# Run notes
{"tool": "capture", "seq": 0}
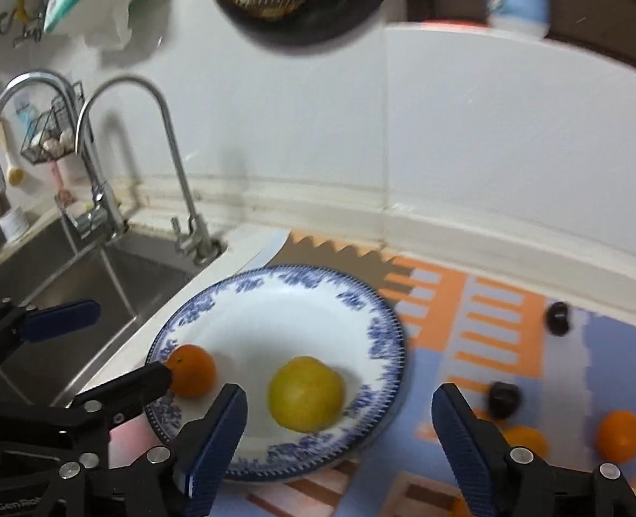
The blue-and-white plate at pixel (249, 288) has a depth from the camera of 12.7 in.
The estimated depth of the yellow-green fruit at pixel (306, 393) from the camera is 7.2 in.
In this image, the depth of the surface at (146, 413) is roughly 8.1 in.
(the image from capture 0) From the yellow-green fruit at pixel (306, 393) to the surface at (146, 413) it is 5.1 in.
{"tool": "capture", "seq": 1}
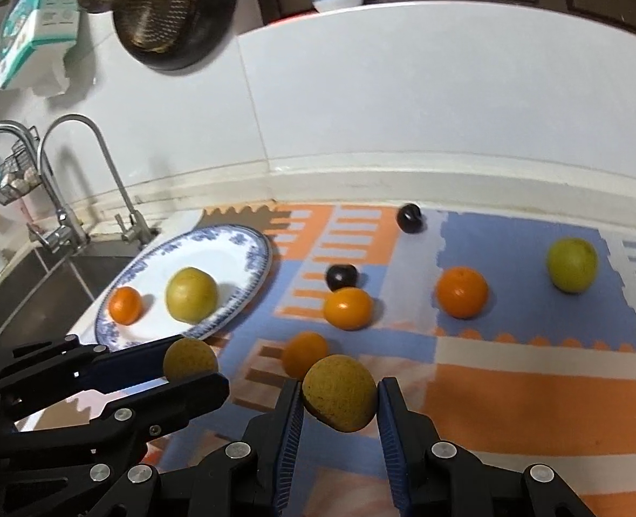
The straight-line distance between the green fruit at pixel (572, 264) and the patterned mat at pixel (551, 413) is 4.8 in.
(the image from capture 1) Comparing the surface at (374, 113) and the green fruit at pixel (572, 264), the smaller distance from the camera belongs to the green fruit at pixel (572, 264).
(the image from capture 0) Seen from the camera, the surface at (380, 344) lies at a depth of 9.7 in.
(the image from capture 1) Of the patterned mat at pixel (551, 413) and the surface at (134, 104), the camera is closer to the patterned mat at pixel (551, 413).
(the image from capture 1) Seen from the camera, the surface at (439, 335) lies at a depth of 8.9 in.
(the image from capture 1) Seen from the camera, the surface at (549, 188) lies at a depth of 12.3 in.
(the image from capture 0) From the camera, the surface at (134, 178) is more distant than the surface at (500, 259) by 11.1 in.
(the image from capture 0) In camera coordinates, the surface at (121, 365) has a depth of 10.6 in.
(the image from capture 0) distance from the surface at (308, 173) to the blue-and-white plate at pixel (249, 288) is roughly 6.4 in
